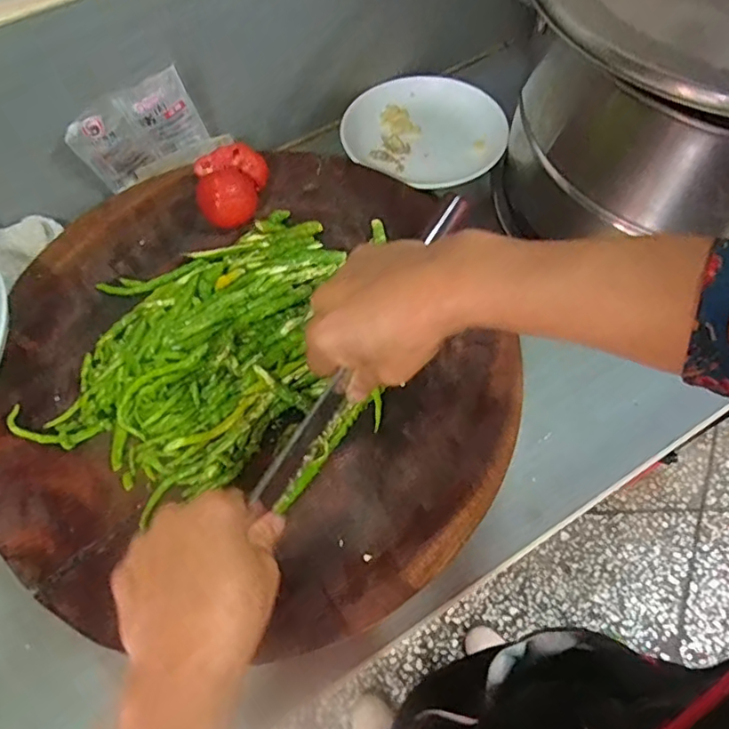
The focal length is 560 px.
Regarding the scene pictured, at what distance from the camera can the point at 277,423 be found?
0.443m

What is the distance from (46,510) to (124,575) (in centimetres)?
16.8

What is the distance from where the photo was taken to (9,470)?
1.373 feet

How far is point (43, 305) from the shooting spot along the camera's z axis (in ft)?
1.562

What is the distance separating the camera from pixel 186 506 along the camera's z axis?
0.943ft

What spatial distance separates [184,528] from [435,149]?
45.4cm

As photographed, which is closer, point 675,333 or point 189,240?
point 675,333

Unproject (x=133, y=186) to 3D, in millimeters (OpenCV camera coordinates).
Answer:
(-216, -167, 525)

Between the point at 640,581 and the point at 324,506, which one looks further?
the point at 640,581

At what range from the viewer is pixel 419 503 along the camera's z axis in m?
0.413

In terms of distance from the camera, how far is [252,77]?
548 mm

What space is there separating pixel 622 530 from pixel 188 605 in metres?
1.135

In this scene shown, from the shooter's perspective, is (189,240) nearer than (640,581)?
Yes

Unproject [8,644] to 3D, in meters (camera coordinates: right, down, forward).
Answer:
(-0.256, 0.202, 0.402)

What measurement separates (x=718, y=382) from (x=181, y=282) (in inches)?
15.37

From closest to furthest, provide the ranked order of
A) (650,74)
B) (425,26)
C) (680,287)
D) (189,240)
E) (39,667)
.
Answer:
(680,287) → (650,74) → (39,667) → (189,240) → (425,26)

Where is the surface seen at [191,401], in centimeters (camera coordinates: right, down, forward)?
(-13.6, 2.9, 43.9)

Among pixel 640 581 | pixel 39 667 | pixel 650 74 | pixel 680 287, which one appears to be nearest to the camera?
pixel 680 287

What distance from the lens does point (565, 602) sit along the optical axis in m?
1.126

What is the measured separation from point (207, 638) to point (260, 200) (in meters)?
0.395

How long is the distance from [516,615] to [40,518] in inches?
38.13

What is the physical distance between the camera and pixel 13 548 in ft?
1.285

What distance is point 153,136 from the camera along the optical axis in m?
0.488
